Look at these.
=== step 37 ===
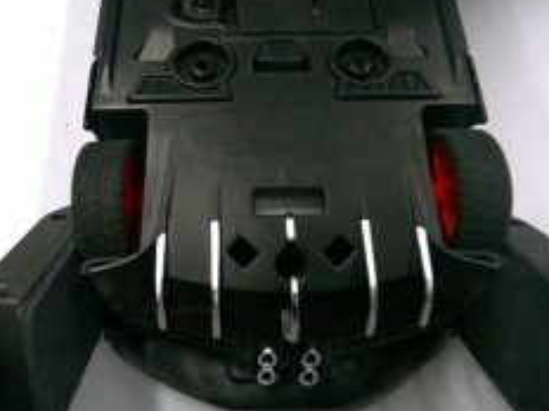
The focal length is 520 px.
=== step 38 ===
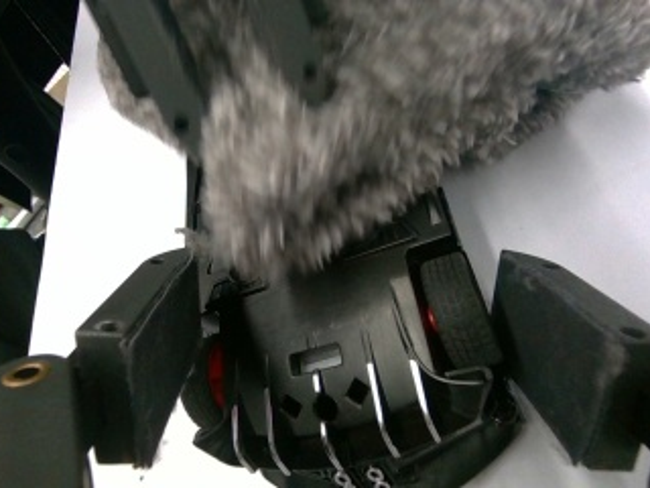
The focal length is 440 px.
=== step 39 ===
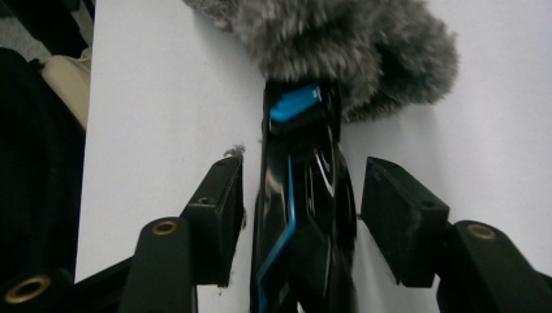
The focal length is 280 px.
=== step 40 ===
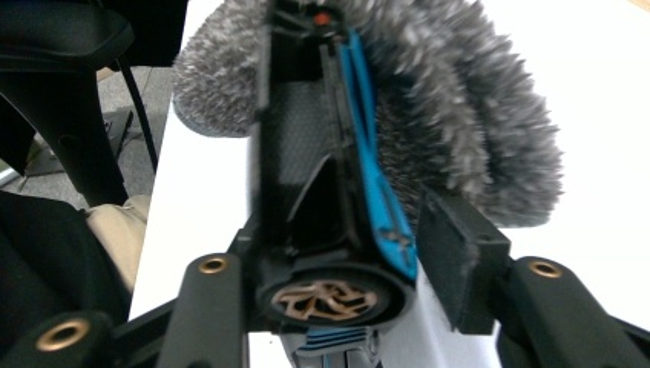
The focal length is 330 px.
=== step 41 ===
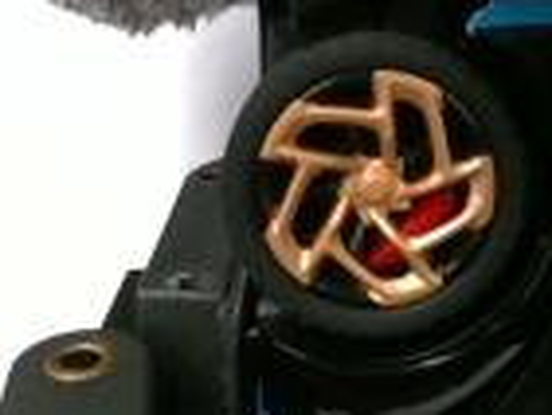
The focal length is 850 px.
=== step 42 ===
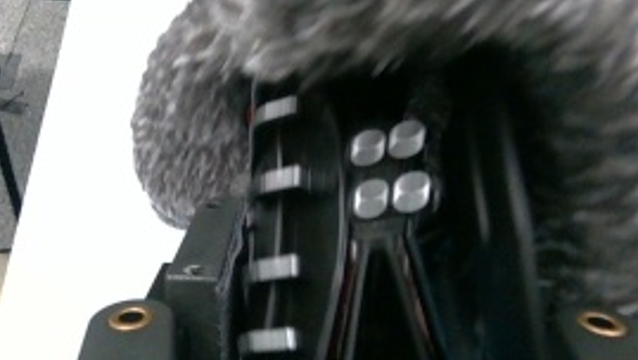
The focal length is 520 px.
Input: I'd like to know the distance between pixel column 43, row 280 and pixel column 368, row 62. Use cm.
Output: 19.1
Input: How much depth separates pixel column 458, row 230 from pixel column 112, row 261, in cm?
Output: 13.9
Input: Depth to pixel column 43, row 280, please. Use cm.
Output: 20.6
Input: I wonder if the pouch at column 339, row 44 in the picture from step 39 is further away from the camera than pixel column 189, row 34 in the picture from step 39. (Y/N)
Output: N
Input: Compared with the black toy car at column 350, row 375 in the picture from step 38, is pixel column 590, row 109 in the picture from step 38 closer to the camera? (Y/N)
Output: N
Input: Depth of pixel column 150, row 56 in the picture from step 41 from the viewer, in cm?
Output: 22.5
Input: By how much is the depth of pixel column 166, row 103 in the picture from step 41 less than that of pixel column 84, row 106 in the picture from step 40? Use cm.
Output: 16.8
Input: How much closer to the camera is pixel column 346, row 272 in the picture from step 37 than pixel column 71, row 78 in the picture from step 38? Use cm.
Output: 16.3
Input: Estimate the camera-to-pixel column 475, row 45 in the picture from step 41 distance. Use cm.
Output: 7.1
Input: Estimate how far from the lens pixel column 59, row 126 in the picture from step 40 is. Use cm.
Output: 38.5
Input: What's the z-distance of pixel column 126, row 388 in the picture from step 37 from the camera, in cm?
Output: 9.1
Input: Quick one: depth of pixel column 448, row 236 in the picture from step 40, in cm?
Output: 7.3
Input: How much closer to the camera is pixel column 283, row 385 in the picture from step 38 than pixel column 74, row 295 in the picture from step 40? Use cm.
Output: 17.6
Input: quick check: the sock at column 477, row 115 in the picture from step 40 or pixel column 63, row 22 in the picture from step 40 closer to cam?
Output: sock at column 477, row 115 in the picture from step 40
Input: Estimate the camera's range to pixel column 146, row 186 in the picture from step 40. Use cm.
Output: 109.5
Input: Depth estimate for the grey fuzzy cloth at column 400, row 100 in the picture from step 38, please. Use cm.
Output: 7.7
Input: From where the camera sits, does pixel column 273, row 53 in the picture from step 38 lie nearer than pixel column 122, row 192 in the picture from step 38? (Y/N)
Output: Y
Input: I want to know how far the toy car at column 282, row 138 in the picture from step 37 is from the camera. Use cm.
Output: 7.8
